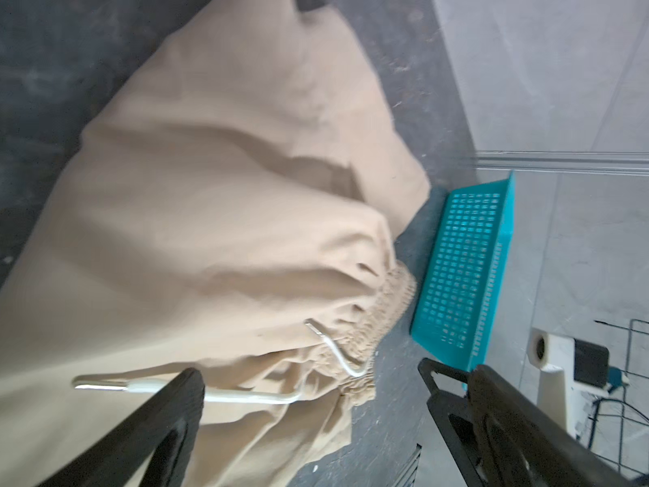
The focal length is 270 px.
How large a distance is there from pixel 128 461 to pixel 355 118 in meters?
0.207

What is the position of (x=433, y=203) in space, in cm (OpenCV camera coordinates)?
(19.1, -6.6, 46.5)

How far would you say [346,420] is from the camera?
263mm

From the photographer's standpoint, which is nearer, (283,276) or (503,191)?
(283,276)

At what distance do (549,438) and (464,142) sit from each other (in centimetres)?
59.9

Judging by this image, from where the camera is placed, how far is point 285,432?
204 millimetres

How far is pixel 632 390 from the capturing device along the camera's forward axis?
1.663 feet

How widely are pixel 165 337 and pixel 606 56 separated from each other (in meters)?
0.600

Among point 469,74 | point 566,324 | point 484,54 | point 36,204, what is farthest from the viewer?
point 566,324

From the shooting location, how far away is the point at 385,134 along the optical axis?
0.781ft

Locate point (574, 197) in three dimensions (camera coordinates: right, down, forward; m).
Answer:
(0.588, -0.101, 0.607)

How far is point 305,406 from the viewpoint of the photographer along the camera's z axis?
23.0 cm

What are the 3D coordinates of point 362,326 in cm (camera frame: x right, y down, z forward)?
(3.1, 6.2, 22.2)

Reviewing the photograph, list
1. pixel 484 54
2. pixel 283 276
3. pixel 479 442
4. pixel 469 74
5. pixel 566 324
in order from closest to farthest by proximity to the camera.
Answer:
1. pixel 479 442
2. pixel 283 276
3. pixel 484 54
4. pixel 469 74
5. pixel 566 324

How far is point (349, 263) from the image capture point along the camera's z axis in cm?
19.2

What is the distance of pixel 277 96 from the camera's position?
5.37 inches

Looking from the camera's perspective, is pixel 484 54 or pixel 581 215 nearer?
pixel 484 54

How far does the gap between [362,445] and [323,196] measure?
39.5cm

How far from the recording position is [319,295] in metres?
0.171

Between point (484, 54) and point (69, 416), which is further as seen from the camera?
point (484, 54)

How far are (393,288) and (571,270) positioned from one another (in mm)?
616

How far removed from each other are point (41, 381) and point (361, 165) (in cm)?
21.6

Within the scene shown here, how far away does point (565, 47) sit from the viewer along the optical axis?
36.5cm
